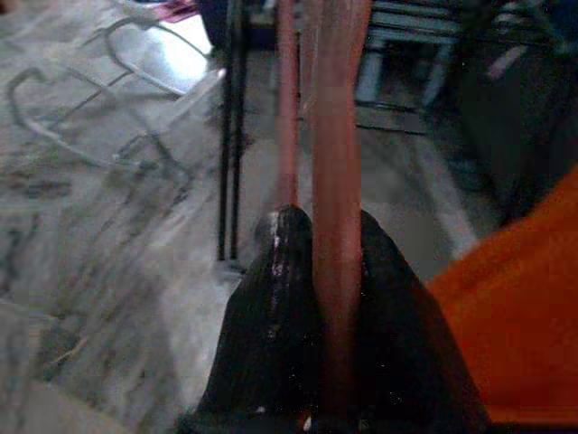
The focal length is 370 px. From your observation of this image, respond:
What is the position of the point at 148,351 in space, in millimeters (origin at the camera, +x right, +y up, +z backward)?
(-280, -273, -731)

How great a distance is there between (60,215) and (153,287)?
334 millimetres

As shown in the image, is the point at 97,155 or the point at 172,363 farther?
the point at 97,155

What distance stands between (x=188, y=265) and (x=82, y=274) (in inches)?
9.21

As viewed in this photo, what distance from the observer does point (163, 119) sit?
0.928 meters

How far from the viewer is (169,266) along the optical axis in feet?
2.812

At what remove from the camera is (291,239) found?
0.221 feet

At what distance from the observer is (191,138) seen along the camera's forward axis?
115.3 centimetres

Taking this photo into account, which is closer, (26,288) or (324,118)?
(324,118)

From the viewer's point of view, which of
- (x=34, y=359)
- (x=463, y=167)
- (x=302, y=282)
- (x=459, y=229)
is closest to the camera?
(x=302, y=282)

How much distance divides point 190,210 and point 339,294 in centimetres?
94.5

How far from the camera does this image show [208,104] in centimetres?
101.2

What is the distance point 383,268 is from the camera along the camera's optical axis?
0.064 metres

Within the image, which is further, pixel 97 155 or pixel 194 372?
pixel 97 155

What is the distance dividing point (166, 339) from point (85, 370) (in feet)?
0.504

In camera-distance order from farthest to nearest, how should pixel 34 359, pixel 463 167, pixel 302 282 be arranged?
pixel 463 167, pixel 34 359, pixel 302 282

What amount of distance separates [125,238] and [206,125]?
1.570ft

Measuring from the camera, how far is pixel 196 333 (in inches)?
29.97

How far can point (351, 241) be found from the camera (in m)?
0.063

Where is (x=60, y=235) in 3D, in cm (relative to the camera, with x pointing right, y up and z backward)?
(-55.5, -5.2, -89.2)

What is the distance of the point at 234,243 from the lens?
2.573 ft

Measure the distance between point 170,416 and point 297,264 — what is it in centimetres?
73.0

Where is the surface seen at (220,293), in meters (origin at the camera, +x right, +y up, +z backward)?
(-0.152, -0.177, -0.820)
